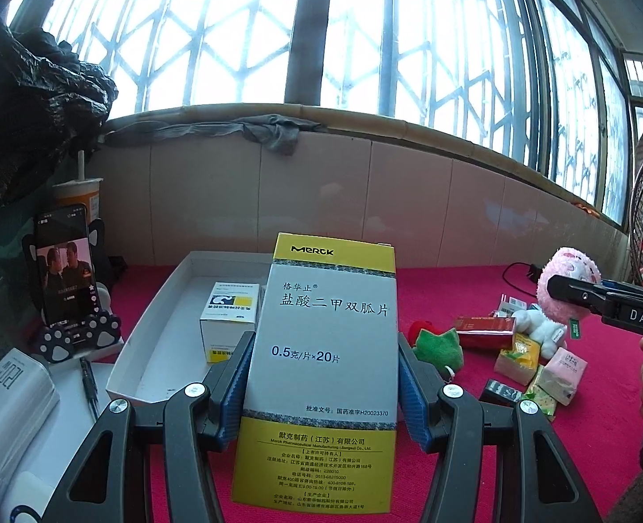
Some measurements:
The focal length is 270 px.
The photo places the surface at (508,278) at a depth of 0.553 meters.
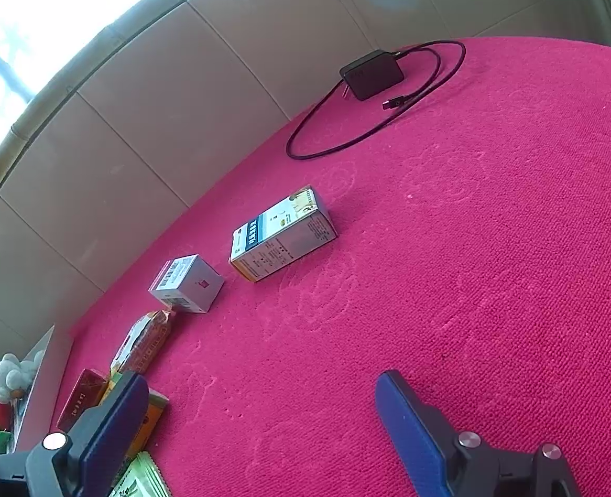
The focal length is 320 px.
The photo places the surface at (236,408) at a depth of 0.149 meters.
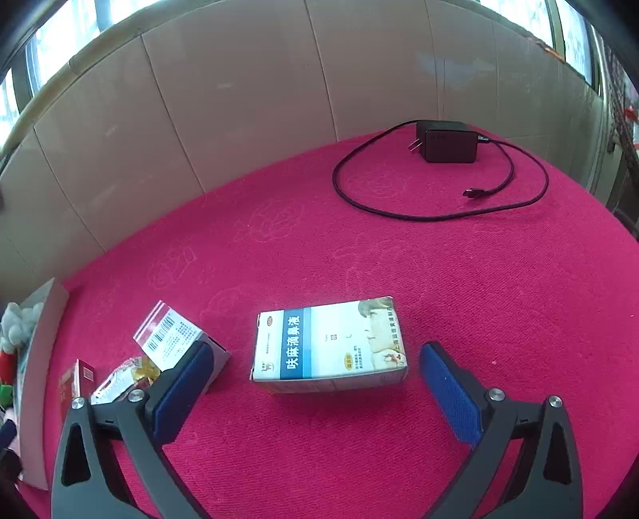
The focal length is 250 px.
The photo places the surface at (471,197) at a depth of 0.178 meters.
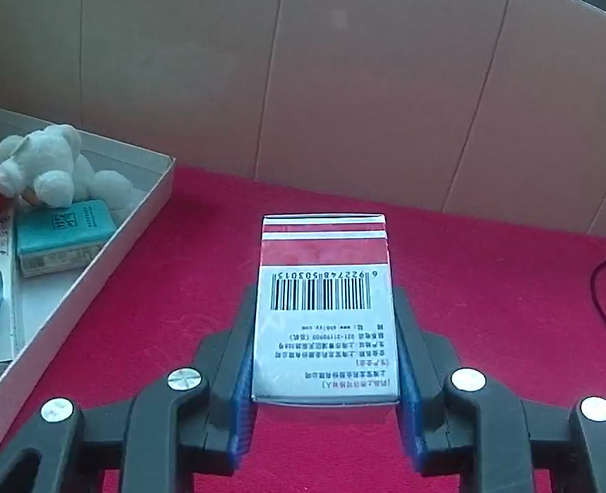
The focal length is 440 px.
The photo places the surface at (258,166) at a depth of 0.421 meters.
